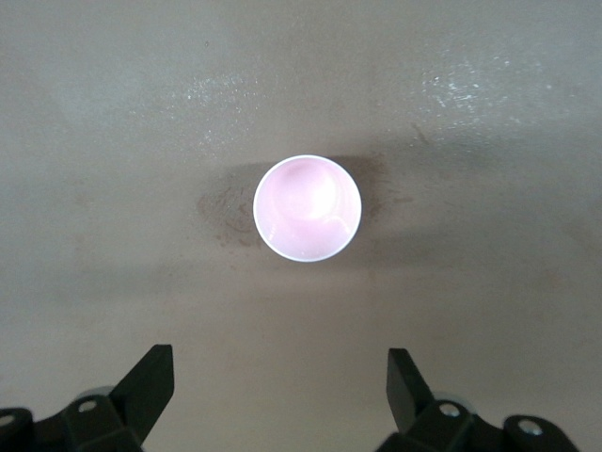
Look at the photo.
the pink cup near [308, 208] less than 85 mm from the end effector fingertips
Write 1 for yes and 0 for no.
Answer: 0
